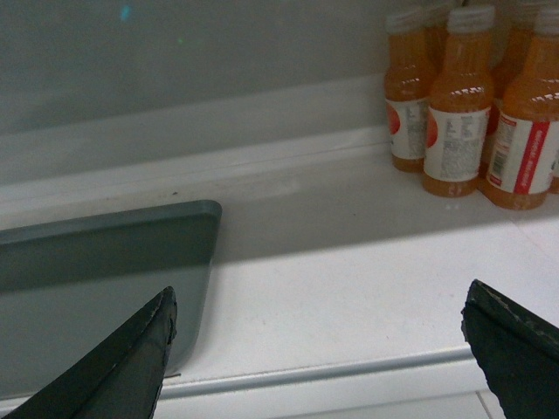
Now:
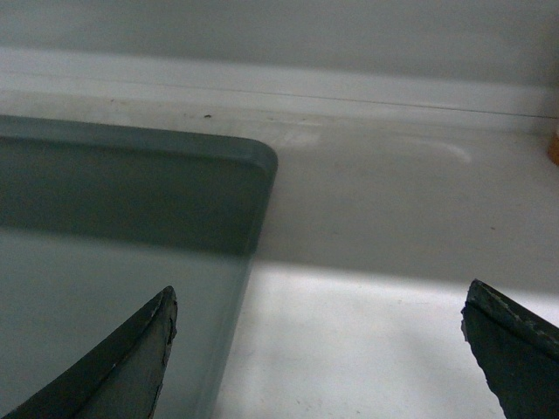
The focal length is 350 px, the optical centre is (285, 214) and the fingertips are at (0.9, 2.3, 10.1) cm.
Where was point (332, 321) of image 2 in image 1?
[268, 284]
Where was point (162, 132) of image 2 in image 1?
[145, 209]
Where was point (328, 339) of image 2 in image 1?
[268, 293]
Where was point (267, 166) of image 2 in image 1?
[216, 212]
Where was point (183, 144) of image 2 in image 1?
[160, 213]
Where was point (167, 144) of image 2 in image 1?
[149, 215]
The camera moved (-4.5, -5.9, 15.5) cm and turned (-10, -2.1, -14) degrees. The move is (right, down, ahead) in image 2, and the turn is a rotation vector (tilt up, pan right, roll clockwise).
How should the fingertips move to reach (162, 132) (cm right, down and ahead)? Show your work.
Match in image 1: (145, 209)
Lens distortion: small
Without the rotation = (145, 209) rotated by (10, 2.1, 14) degrees = (169, 115)
Disparity in y = 115 − 132 = -17 px
Pixels from centre = 115 − 214 = -99 px
Depth = (focal length × move down − pixels from centre × move ahead) / disparity = (350 × (-5.9) − (-99) × 15.5) / (-17) = (-2065 − (-1534.5)) / (-17) = -530.5 / (-17) = 31.2 cm
Right of the camera = (x − centre x) × depth / focal length = (162 − 285) × 31.2 / 350 = -11.0 cm
Down from the camera = (y − centre y) × depth / focal length = (132 − 214) × 31.2 / 350 = -7.3 cm
Offset = (right, down, depth) − fingertips = (-11.0, -7.3, 31.2) − (0.9, 2.3, 10.1) = (-11.9, -9.6, 21.1) cm
If I closed now, would that point be between the fingertips? no
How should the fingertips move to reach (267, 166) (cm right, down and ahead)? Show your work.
Match in image 1: (216, 212)
Lens distortion: small
Without the rotation = (216, 212) rotated by (10, 2.1, 14) degrees = (238, 136)
Disparity in y = 136 − 166 = -30 px
Pixels from centre = 136 − 214 = -78 px
Depth = (focal length × move down − pixels from centre × move ahead) / disparity = (350 × (-5.9) − (-78) × 15.5) / (-30) = (-2065 − (-1209)) / (-30) = -856 / (-30) = 28.5 cm
Right of the camera = (x − centre x) × depth / focal length = (267 − 285) × 28.5 / 350 = -1.5 cm
Down from the camera = (y − centre y) × depth / focal length = (166 − 214) × 28.5 / 350 = -3.9 cm
Offset = (right, down, depth) − fingertips = (-1.5, -3.9, 28.5) − (0.9, 2.3, 10.1) = (-2.4, -6.2, 18.4) cm
If I closed now, would that point be between the fingertips? no
